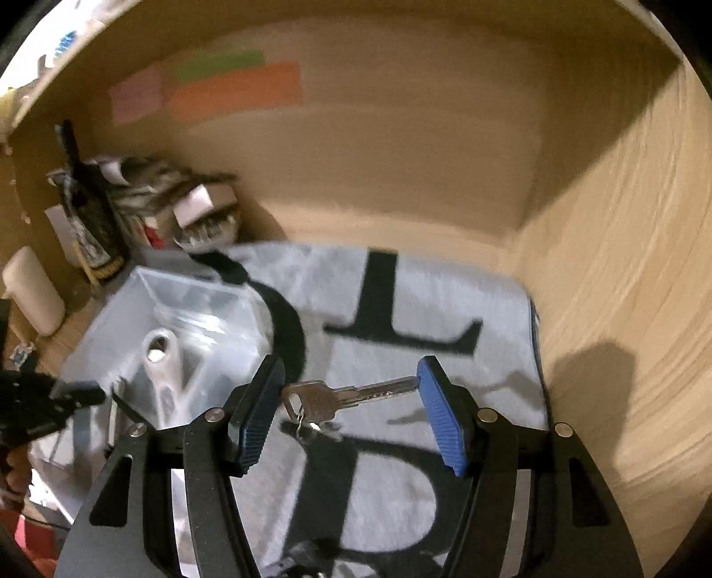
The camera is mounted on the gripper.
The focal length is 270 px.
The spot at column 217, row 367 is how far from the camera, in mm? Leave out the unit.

253

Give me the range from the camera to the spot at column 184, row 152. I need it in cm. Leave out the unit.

34.7

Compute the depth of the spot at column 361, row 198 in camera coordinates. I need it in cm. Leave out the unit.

37.4

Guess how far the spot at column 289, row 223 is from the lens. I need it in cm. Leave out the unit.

41.8

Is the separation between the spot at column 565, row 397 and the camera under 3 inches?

no

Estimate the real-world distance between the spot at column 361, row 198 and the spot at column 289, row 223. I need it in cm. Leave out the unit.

12.1

